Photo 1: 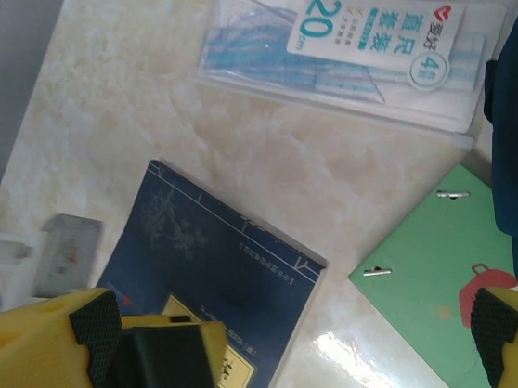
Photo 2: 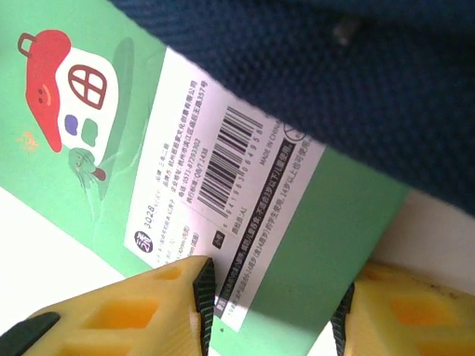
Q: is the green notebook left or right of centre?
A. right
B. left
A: B
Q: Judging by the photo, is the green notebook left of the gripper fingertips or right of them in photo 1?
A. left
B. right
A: B
